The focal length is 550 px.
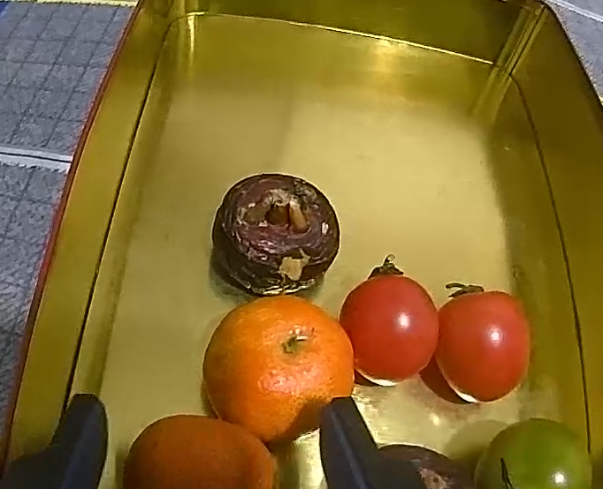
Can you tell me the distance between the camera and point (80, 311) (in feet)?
0.478

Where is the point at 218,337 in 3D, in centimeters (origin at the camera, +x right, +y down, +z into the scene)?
(-2.1, 2.4, 13.9)

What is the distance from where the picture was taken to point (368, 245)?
0.193 meters

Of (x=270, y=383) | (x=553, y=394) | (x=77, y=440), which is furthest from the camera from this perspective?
(x=553, y=394)

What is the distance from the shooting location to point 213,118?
211 mm

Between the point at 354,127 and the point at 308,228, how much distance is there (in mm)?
75

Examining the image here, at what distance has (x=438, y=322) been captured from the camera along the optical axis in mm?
156

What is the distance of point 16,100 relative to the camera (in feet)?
0.667

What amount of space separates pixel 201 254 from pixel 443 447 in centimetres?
10.2

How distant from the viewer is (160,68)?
214 millimetres

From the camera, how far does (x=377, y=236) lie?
7.69 inches

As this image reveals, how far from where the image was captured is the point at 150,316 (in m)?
0.165

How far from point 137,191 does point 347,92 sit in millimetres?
102

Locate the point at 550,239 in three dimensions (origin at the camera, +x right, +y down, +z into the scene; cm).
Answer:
(10.4, -0.3, 20.9)

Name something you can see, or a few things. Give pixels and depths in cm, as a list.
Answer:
- green tomato (540,469): 12.7 cm
- smaller orange (200,477): 11.1 cm

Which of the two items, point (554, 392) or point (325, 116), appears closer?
point (554, 392)

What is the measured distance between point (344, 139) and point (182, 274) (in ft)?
0.287

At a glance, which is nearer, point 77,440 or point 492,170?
point 77,440
